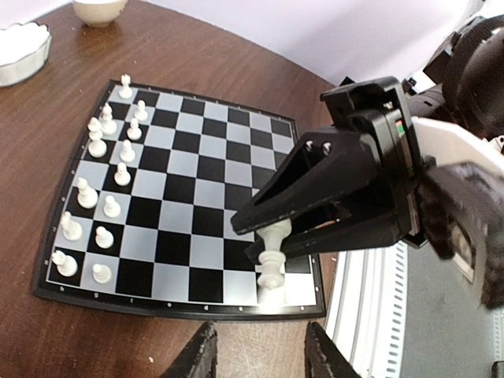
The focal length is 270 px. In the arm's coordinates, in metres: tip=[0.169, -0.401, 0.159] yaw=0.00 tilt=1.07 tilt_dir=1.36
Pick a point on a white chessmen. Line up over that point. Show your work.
White chessmen: pixel (65, 263)
Going straight down, the gripper lands at: (203, 344)
Error right in the image ≈ -0.128 m
Error up in the image ≈ 0.043 m
Image right, in the arm's axes = (cos(yaw), sin(yaw)) = (cos(0.00), sin(0.00)) = (1.000, 0.000)
Image up, in the arm's axes = (-sin(yaw), cos(yaw)) = (0.000, 1.000)
Move = error right × image right + error up × image up = -0.128 × (1.000, 0.000) + 0.043 × (0.000, 1.000) = (-0.128, 0.043) m
New position = tip + move = (0.169, -0.401) + (-0.128, 0.043) = (0.041, -0.358) m
Distance to move = √((-0.128)² + 0.043²) = 0.135 m
Lined up to begin with (within 0.02 m)? 0.135 ≥ 0.02, so no
